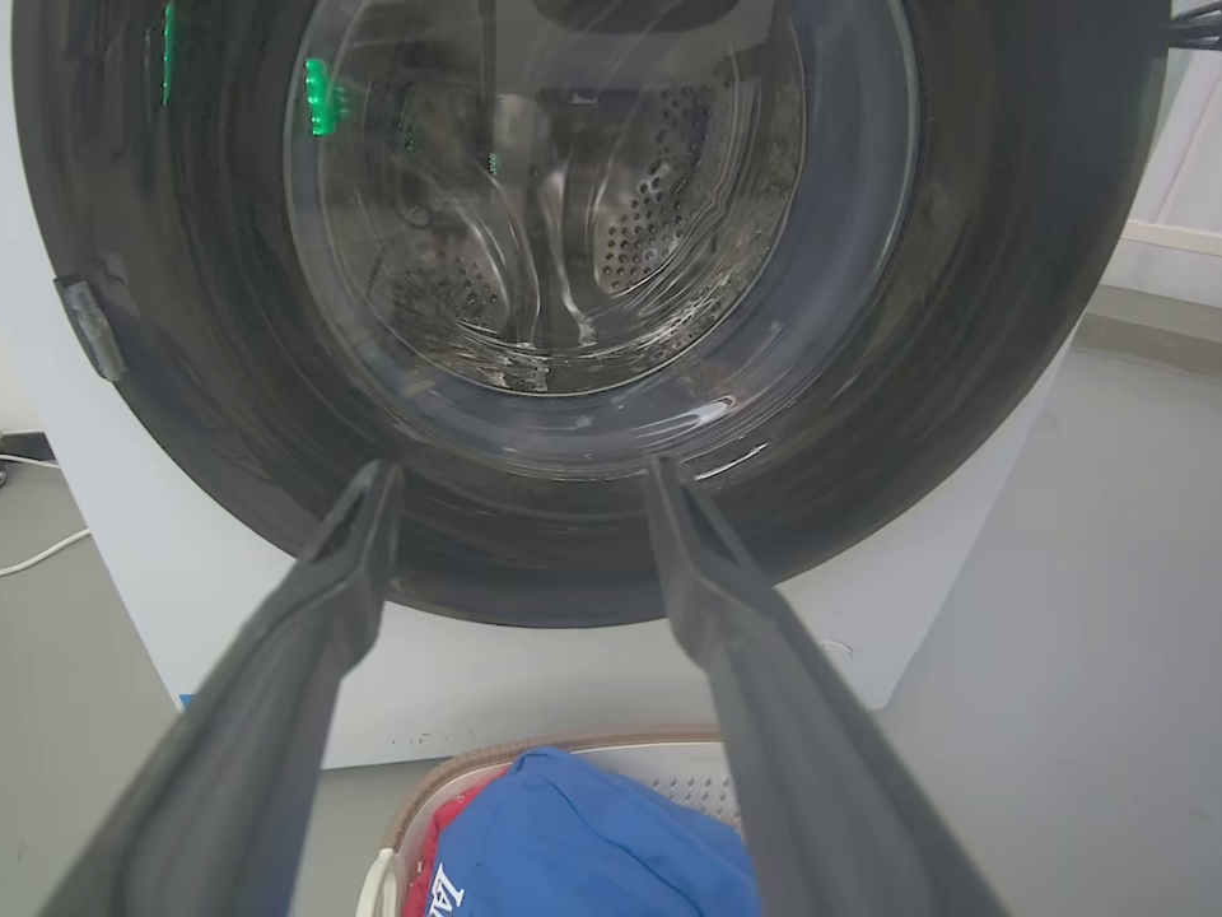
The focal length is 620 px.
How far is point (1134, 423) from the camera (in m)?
1.06
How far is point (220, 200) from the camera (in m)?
0.28
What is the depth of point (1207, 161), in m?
1.30
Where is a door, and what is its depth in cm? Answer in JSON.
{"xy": [232, 419], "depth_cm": 31.0}
